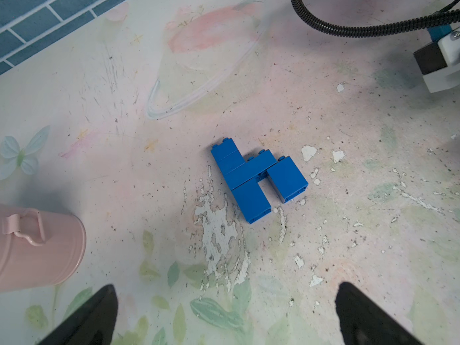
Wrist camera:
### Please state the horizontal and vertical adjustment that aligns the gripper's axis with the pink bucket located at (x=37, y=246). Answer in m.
It's 0.207 m to the left and 0.102 m down.

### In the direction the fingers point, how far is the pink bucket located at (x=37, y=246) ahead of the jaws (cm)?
Around 11.7 cm forward.

